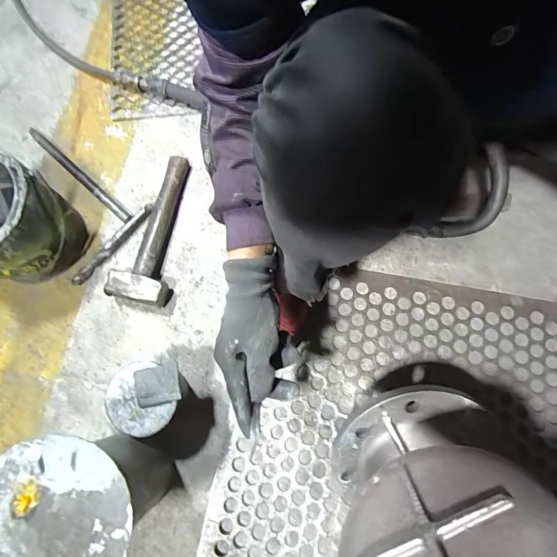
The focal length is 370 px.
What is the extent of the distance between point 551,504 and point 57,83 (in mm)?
908

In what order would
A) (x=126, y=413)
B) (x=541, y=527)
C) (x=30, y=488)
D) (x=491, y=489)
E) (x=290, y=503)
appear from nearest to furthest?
(x=541, y=527), (x=491, y=489), (x=30, y=488), (x=126, y=413), (x=290, y=503)

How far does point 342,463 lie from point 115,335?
390mm

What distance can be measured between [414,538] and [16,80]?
909mm

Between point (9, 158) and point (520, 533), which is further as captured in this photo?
point (9, 158)

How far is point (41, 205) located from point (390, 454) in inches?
22.43

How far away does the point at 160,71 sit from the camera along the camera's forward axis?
699 millimetres

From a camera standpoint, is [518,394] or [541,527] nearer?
[541,527]

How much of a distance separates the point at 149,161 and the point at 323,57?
1.843 feet

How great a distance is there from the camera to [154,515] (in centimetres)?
51.8

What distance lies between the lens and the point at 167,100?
68.1 cm

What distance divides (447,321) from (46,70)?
0.84m

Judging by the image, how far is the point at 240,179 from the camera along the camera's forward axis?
14.15 inches

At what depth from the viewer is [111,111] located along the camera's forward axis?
669 mm

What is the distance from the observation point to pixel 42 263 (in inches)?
21.77

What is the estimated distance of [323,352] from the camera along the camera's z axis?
0.58 m

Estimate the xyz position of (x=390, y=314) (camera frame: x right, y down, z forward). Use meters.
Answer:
(0.180, 0.058, 0.589)

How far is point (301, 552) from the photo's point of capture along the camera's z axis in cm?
50.9

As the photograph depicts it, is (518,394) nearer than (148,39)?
Yes

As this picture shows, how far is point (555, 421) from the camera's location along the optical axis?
21.34 inches

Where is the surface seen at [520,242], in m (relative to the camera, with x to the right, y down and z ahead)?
(0.406, -0.061, 0.620)

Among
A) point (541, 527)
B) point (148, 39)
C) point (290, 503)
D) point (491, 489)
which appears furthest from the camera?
point (148, 39)

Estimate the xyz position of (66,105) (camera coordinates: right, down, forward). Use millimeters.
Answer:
(-391, -318, 678)
